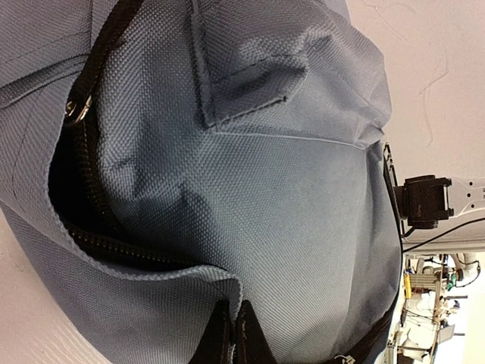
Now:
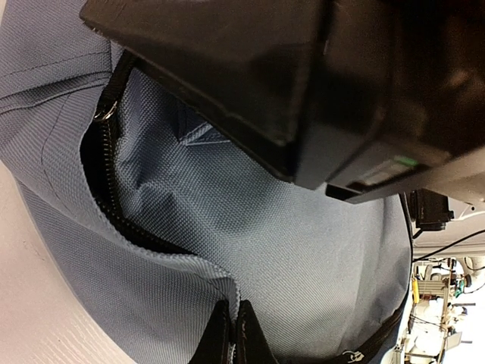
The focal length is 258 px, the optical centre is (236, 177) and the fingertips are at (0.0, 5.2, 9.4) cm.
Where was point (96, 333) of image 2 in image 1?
[80, 343]
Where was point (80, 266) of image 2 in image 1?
[66, 279]
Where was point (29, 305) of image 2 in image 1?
[11, 317]
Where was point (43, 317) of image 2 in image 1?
[25, 329]
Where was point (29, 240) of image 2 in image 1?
[6, 251]
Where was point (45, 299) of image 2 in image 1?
[26, 312]
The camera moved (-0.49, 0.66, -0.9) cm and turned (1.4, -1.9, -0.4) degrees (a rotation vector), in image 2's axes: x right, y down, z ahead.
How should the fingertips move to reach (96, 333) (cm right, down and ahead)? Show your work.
Same point in image 1: (80, 343)
Lens distortion: too large to triangulate
Depth by eye: about 12.3 cm
Right of the camera: about -8.6 cm
Down from the camera: about 9.6 cm
Offset = (right, down, depth) - fingertips = (-8.6, 9.6, 12.3) - (0.0, 5.2, 9.4) = (-8.6, 4.4, 2.9) cm
If I closed now, would that point be between the fingertips? no
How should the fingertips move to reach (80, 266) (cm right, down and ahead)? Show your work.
Same point in image 1: (66, 279)
Lens distortion: too large to triangulate
Depth by eye: about 10.7 cm
Right of the camera: about -7.7 cm
Down from the camera: about 4.4 cm
Offset = (right, down, depth) - fingertips = (-7.7, 4.4, 10.7) - (0.0, 5.2, 9.4) = (-7.7, -0.8, 1.3) cm
If I closed now, would that point be between the fingertips? no
